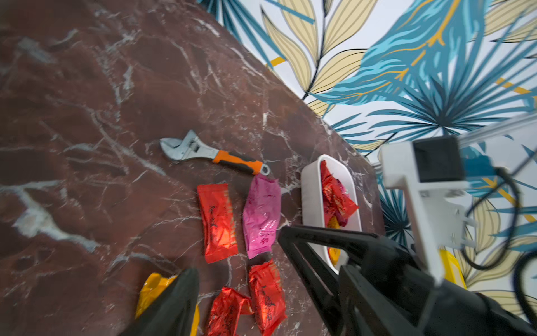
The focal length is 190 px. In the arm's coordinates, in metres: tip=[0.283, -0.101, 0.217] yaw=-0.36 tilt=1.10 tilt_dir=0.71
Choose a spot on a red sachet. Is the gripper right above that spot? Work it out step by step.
Red sachet: pixel (215, 203)
Going straight down, the gripper lands at: (153, 265)
Gap right in the picture ≈ 0.066 m
Gap up in the picture ≈ 0.080 m
Picture right, in the arm's axes = (cos(yaw), sin(yaw)) = (cos(-0.36), sin(-0.36)) = (0.936, -0.352)
Picture up, in the arm's axes = (-sin(yaw), cos(yaw)) = (0.352, 0.936)
Move = gap right × picture right + gap up × picture up = 0.066 × (0.936, -0.352) + 0.080 × (0.352, 0.936) = (0.090, 0.052) m
New position = tip + move = (0.283, -0.101) + (0.090, 0.052) = (0.373, -0.049) m
Distance to move = √(0.090² + 0.052²) = 0.104 m
Lined up (within 0.02 m)? 0.104 ≥ 0.02, so no
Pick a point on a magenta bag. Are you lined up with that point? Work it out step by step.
Magenta bag: pixel (263, 201)
Going straight down, the gripper lands at: (153, 265)
Gap right in the picture ≈ 0.139 m
Gap up in the picture ≈ 0.092 m
Picture right, in the arm's axes = (cos(yaw), sin(yaw)) = (cos(-0.36), sin(-0.36)) = (0.936, -0.352)
Picture up, in the arm's axes = (-sin(yaw), cos(yaw)) = (0.352, 0.936)
Move = gap right × picture right + gap up × picture up = 0.139 × (0.936, -0.352) + 0.092 × (0.352, 0.936) = (0.162, 0.037) m
New position = tip + move = (0.283, -0.101) + (0.162, 0.037) = (0.445, -0.064) m
Distance to move = √(0.162² + 0.037²) = 0.166 m
Lined up (within 0.02 m)? 0.166 ≥ 0.02, so no
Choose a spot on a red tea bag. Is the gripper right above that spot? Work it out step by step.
Red tea bag: pixel (232, 305)
Going straight down, the gripper lands at: (153, 265)
Gap right in the picture ≈ 0.094 m
Gap up in the picture ≈ -0.045 m
Picture right, in the arm's axes = (cos(yaw), sin(yaw)) = (cos(-0.36), sin(-0.36)) = (0.936, -0.352)
Picture up, in the arm's axes = (-sin(yaw), cos(yaw)) = (0.352, 0.936)
Move = gap right × picture right + gap up × picture up = 0.094 × (0.936, -0.352) + (-0.045) × (0.352, 0.936) = (0.072, -0.075) m
New position = tip + move = (0.283, -0.101) + (0.072, -0.075) = (0.355, -0.176) m
Distance to move = √(0.072² + (-0.075)²) = 0.104 m
Lined up (within 0.02 m)? 0.104 ≥ 0.02, so no
